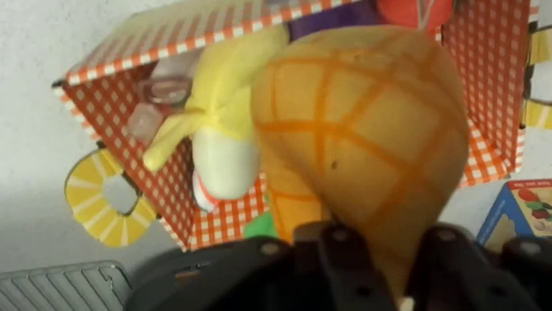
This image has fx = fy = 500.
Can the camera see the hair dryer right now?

no

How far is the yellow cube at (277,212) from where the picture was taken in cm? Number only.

not visible

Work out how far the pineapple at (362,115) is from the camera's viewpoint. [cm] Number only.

13

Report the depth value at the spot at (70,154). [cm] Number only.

44

